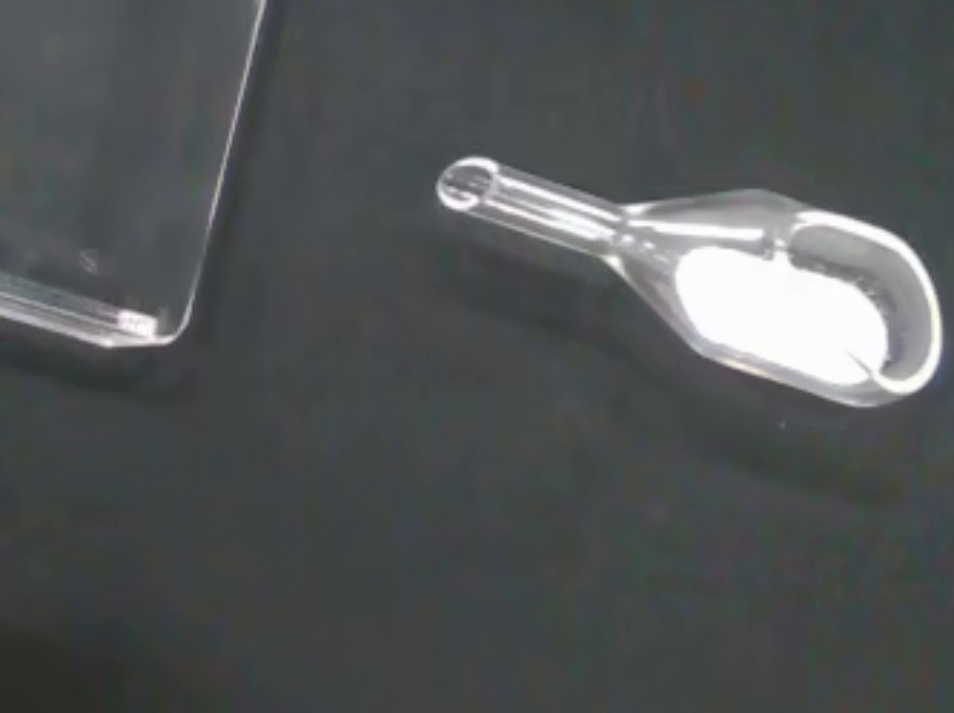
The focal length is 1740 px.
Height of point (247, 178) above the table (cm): 0
